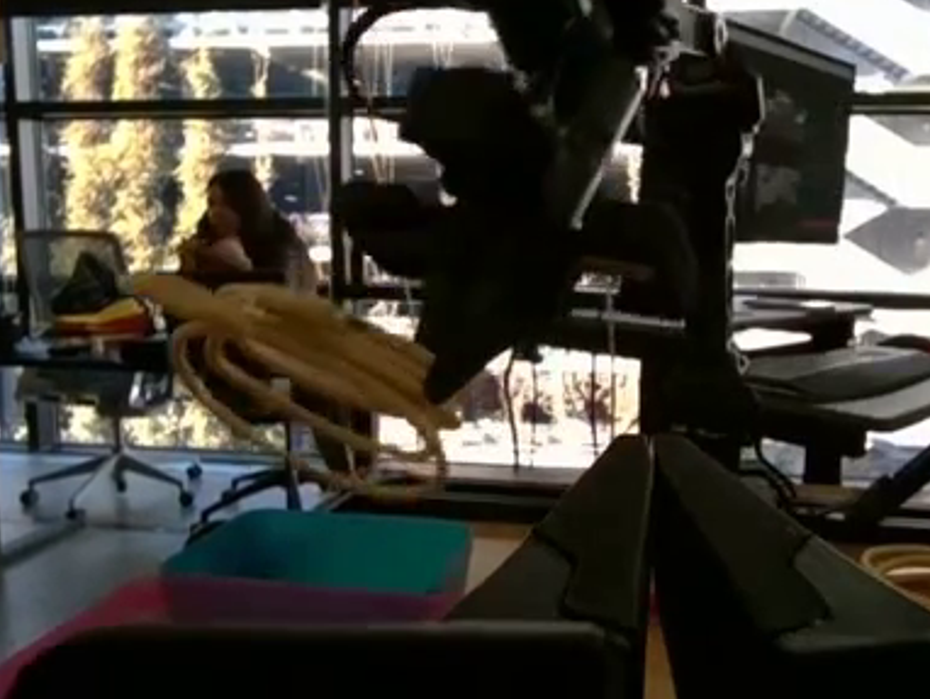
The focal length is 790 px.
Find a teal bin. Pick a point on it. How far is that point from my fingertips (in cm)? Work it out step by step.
Where the fingertips would meet: pixel (643, 469), depth ~ 11.0 cm
Teal bin: pixel (327, 551), depth ~ 61.2 cm
Ahead = object depth - fingertip depth = 61.2 - 11.0 = 50.2 cm
Right of the fingertips ~ -19.9 cm
Down from the fingertips ~ 15.2 cm
Total distance = sqrt(ahead**2 + right**2 + down**2) = sqrt(50.2**2 + (-19.9)**2 + 15.2**2) = 56.1 cm
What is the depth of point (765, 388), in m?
1.070
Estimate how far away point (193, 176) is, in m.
3.499
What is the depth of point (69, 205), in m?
3.560
